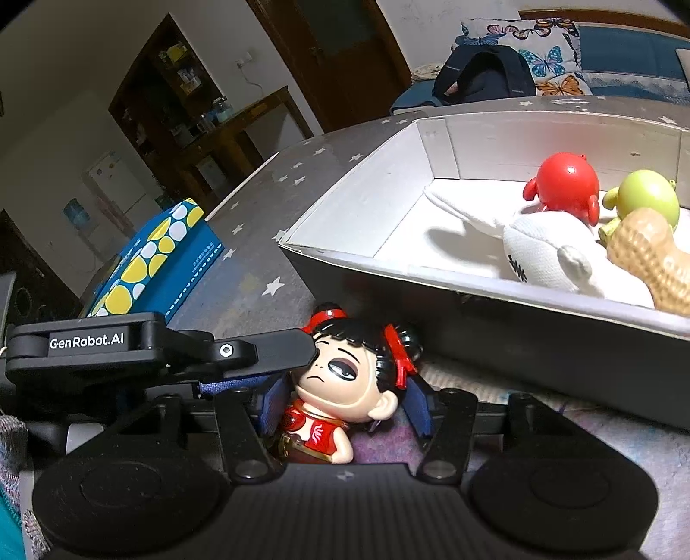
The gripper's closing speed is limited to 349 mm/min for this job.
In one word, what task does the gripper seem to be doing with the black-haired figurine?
Grasping
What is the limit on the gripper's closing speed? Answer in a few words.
349 mm/min
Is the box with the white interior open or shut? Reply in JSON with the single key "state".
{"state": "open"}
Estimate the camera's range to the point at (496,390).
14.9 centimeters
Which one is closer to the lens, the point at (116,72) or the red toy located at (565,181), in this image?
The red toy located at (565,181)
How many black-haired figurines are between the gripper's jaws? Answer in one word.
One
